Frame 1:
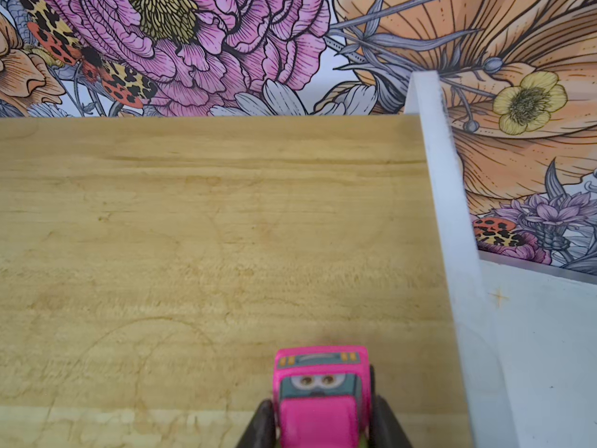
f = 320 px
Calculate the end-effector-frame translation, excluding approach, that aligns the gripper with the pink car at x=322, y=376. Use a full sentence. To aim the arm at the pink car at x=322, y=376, jog it 0.1 cm right and 1.6 cm up.
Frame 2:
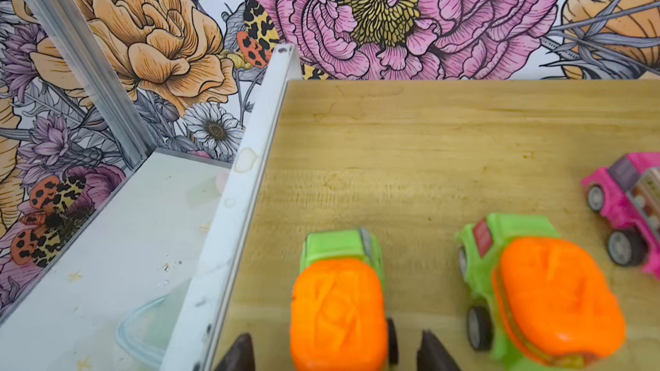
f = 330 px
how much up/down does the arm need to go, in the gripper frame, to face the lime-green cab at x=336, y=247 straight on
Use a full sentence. The TCP, moving up or down in the tool frame to center on the lime-green cab at x=336, y=247, needs to go 1.9 cm up.
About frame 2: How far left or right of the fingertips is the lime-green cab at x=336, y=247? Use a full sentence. The side offset from the fingertips to the lime-green cab at x=336, y=247 works out to 0.2 cm right.
